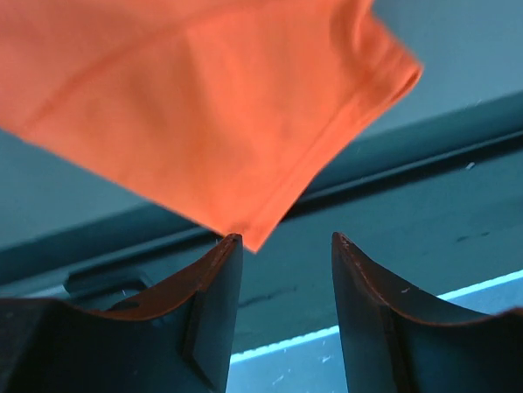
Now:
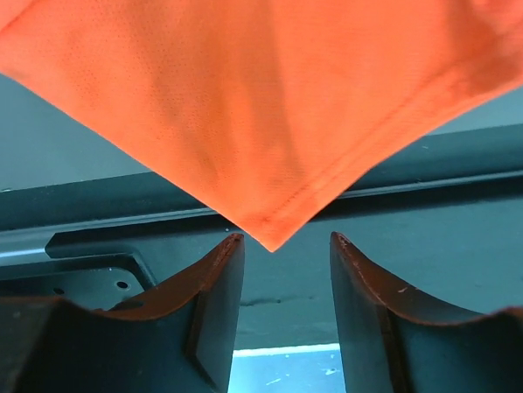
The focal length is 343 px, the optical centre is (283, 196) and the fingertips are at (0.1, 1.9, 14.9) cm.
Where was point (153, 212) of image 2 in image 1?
[151, 239]
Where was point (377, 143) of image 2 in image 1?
[320, 152]
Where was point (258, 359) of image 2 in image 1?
[260, 358]
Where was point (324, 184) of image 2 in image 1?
[286, 190]
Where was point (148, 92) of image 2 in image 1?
[144, 140]
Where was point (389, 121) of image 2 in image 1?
[324, 134]
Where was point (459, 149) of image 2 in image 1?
[381, 147]
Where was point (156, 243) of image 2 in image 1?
[159, 263]
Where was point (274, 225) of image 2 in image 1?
[254, 229]
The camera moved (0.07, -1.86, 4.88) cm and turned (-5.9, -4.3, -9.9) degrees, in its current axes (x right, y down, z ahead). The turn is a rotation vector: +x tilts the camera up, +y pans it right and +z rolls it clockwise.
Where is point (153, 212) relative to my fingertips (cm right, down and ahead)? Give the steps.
In image 1: (151, 239)
Lens distortion: small
Corrected for the turn = (151, 239) rotated by (5.9, 4.3, 9.9) degrees = (178, 183)
Parallax in y = 183 - 212 = -29 px
Pixels from centre = 183 - 196 = -13 px
Depth = (focal length * move down - pixels from centre * move ahead) / parallax = (343 * (-1.86) - (-13) * 4.88) / (-29) = (-637.98 - (-63.44)) / (-29) = -574.54 / (-29) = 19.8 cm
Right of the camera = (x - centre x) * depth / focal length = (153 - 283) * 19.8 / 343 = -7.5 cm
Down from the camera = (y - centre y) * depth / focal length = (212 - 196) * 19.8 / 343 = 0.9 cm
Offset = (right, down, depth) - fingertips = (-7.5, 0.9, 19.8) - (0.1, 1.9, 14.9) = (-7.6, -1.0, 4.9) cm
Between the fingers? no
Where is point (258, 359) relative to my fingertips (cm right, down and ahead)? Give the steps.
In image 1: (260, 358)
Lens distortion: small
Corrected for the turn = (260, 358) rotated by (5.9, 4.3, 9.9) degrees = (263, 312)
Parallax in y = 312 - 359 = -47 px
Pixels from centre = 312 - 196 = 116 px
Depth = (focal length * move down - pixels from centre * move ahead) / parallax = (343 * (-1.86) - 116 * 4.88) / (-47) = (-637.98 - 566.08) / (-47) = -1204.06 / (-47) = 25.6 cm
Right of the camera = (x - centre x) * depth / focal length = (258 - 283) * 25.6 / 343 = -1.9 cm
Down from the camera = (y - centre y) * depth / focal length = (359 - 196) * 25.6 / 343 = 12.2 cm
Offset = (right, down, depth) - fingertips = (-1.9, 12.2, 25.6) - (0.1, 1.9, 14.9) = (-2.0, 10.3, 10.7) cm
Between the fingers? no
